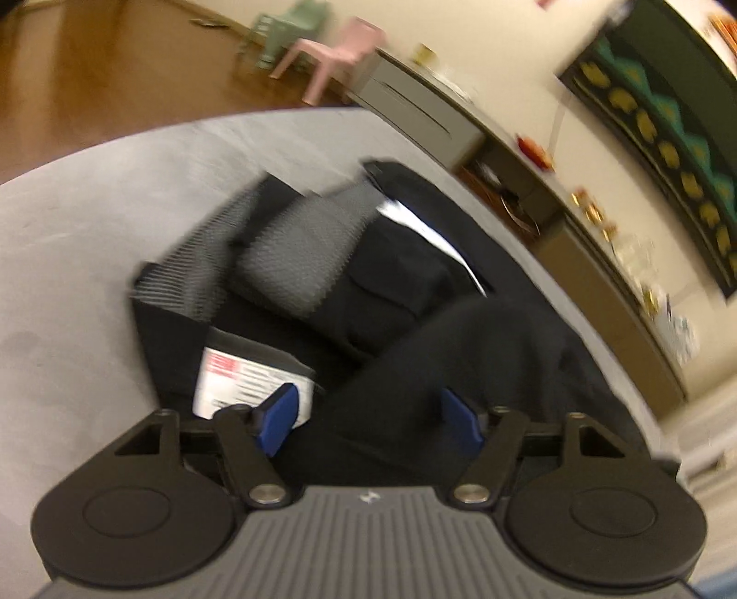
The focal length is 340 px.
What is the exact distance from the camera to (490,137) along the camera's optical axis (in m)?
1.271

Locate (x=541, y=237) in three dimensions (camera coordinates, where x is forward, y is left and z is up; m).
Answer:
(1.375, -0.753, 0.335)

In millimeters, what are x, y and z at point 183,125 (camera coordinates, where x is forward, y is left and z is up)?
(271, 187, 187)

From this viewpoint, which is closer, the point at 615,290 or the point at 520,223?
the point at 615,290

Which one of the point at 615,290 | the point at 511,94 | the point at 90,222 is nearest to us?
the point at 90,222

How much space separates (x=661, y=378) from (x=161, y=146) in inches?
75.72

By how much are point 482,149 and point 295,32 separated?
4.429 feet

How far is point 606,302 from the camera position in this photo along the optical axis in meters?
1.248

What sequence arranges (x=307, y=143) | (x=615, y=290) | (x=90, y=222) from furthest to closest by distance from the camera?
(x=615, y=290)
(x=307, y=143)
(x=90, y=222)

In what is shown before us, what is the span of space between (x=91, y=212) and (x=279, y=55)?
2.157 metres

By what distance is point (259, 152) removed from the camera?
305 millimetres

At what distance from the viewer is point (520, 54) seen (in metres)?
1.237

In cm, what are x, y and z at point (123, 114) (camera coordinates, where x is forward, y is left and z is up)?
(90.2, 94.3, 75.7)

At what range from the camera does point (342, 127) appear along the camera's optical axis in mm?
432

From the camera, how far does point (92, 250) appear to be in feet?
0.544

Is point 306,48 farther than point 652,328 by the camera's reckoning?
Yes

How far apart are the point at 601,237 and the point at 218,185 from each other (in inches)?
64.97

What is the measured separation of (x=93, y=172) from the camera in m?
0.190

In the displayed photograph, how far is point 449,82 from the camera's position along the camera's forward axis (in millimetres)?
1465

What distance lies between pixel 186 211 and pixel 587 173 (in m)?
1.767

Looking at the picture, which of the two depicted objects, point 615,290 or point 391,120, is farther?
point 391,120

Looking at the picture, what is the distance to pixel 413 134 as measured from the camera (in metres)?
1.414

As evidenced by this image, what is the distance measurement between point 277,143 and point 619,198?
5.590 ft
